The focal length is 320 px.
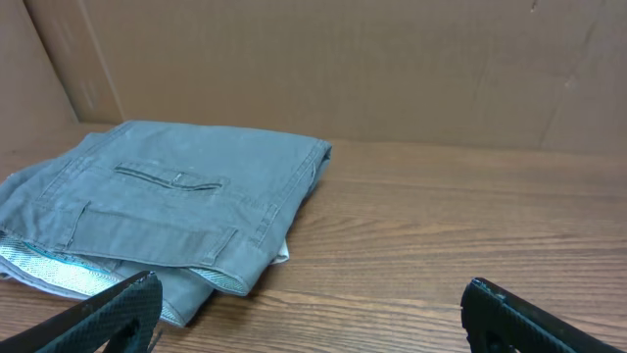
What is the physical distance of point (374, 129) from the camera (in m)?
0.597

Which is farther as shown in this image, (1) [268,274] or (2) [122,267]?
(1) [268,274]

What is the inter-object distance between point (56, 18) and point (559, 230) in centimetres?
81.8

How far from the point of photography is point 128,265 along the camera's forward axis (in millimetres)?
264

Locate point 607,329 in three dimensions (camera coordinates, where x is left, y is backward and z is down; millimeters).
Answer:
(-251, -271, 131)

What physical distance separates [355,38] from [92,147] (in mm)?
402

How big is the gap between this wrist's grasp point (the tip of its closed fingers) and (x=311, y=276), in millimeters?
231

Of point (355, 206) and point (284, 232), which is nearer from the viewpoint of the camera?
point (284, 232)

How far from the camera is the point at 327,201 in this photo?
1.407ft

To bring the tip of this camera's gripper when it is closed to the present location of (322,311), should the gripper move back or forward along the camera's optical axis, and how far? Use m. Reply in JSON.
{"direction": "forward", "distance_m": 0.186}

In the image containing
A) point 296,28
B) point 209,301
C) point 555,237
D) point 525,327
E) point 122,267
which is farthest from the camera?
point 296,28

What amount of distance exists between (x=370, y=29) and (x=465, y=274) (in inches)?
15.02

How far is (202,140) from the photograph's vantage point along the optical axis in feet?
1.322

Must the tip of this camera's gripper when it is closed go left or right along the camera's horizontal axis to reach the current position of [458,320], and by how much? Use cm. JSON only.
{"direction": "right", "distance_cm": 12.7}

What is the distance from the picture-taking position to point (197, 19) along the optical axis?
1.674ft

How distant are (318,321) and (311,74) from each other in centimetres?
40.7

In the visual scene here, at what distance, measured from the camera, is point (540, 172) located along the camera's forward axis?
0.515 metres

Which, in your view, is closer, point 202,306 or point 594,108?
point 202,306

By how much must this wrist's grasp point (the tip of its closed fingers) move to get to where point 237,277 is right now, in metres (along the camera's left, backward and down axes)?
(0.056, -0.141, 0.041)

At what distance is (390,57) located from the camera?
522 millimetres

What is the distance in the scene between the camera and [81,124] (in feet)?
2.090

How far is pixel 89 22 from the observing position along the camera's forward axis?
0.527m

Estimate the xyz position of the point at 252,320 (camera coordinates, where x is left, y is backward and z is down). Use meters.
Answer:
(0.054, -0.272, 0.122)

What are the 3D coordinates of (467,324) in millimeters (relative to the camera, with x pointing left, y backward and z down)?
(-45, -93, 43)

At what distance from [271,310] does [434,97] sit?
1.469ft

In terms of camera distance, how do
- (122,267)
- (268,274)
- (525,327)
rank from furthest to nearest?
(268,274) → (122,267) → (525,327)

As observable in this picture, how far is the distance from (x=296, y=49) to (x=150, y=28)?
24.6 cm
